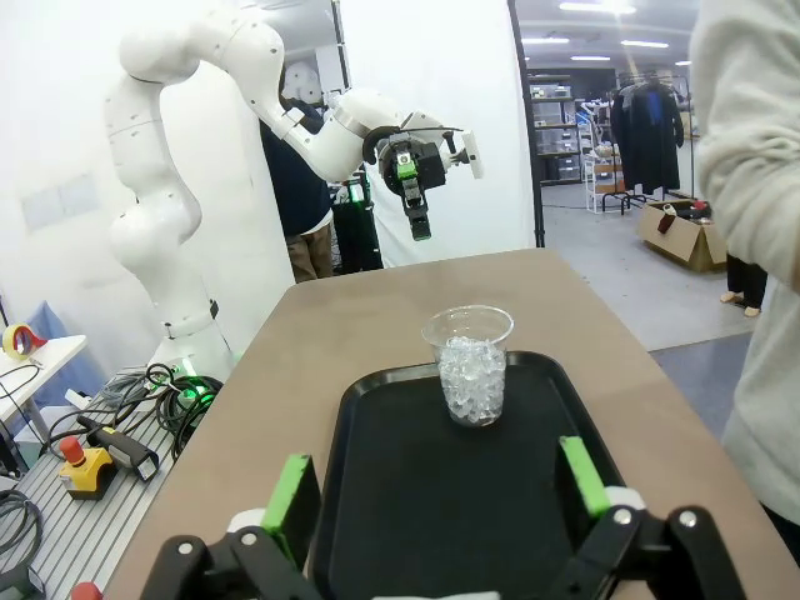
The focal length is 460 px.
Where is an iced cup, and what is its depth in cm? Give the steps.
Position in the image: (470, 366)
Edges: (436, 360), (506, 369)
Span in the image = √((506 − 436)² + (369 − 360)²) = 71 px
Physical span ≈ 7.0 cm
Depth = focal length × physical span ÷ span in the image = 460 × 7.0 ÷ 71 = 45.4 cm
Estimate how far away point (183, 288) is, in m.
0.782
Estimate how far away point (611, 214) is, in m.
4.203
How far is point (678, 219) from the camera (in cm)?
271.5
